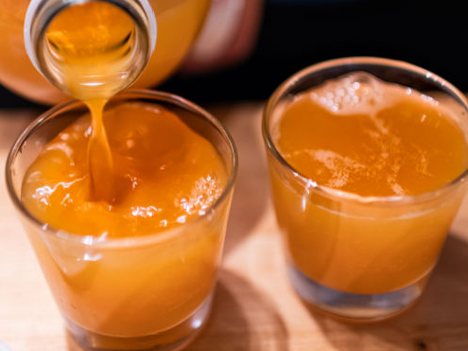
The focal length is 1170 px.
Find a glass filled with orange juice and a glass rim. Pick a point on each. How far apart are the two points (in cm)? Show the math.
Glass filled with orange juice: pixel (127, 218), depth ≈ 39.6 cm
Glass rim: pixel (133, 238), depth ≈ 37.4 cm
Gap in the image plane ≈ 0.6 cm
Depth gap = 39.6 − 37.4 = 2.2 cm
Distance = √(gap in the image plane² + depth gap²) = √(0.6² + 2.2²) = 2.3 cm
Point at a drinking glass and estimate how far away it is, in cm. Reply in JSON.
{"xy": [134, 267], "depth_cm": 38.1}
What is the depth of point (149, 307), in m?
0.398
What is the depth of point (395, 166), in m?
0.415
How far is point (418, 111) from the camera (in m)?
0.439
